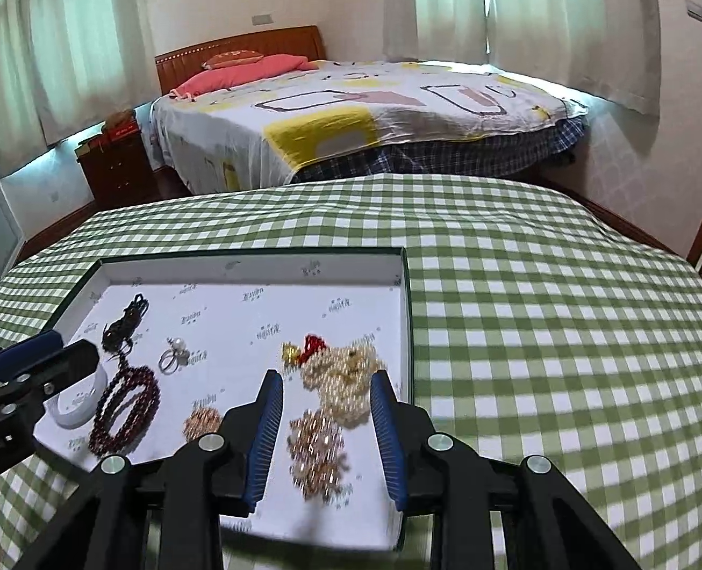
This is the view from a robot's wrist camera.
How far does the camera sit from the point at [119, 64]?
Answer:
147.2 cm
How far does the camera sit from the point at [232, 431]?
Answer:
8.0 cm
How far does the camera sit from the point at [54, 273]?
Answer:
35.9 cm
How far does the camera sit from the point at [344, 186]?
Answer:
46.9 cm
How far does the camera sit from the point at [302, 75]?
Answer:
149.8 cm
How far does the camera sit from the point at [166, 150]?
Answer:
156.0 cm
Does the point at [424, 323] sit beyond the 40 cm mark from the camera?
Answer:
no
